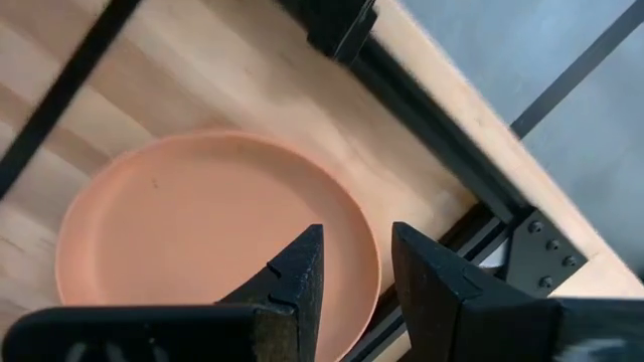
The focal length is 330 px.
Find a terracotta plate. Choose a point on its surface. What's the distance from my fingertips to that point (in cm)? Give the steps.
Where the fingertips would meet: at (360, 237), depth ≈ 10.9 cm
Terracotta plate: at (182, 219), depth ≈ 19.8 cm
Ahead = object depth - fingertip depth = 19.8 - 10.9 = 8.9 cm
Right of the fingertips ≈ -9.9 cm
Down from the fingertips ≈ 0.4 cm
Total distance = sqrt(ahead^2 + right^2 + down^2) = sqrt(8.9^2 + (-9.9)^2 + 0.4^2) = 13.3 cm
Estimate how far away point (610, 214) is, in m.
1.24
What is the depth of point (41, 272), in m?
0.20
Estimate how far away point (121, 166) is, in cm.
18.3
